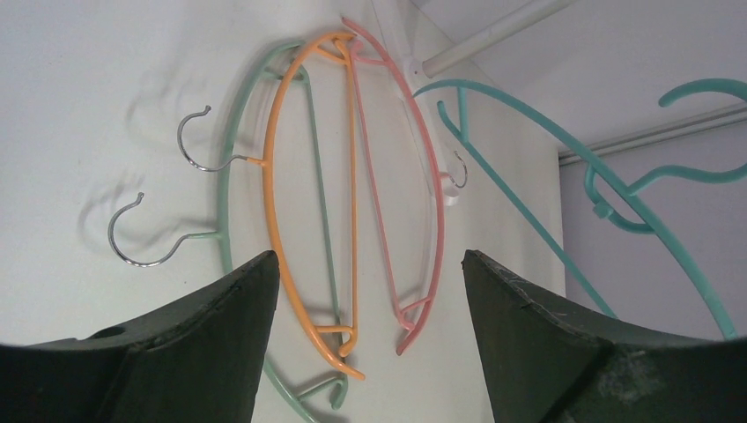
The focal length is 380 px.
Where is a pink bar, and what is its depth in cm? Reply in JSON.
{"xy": [413, 328], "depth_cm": 46.8}
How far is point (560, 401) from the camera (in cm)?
7.3
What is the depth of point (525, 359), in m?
0.089
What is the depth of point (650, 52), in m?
0.642
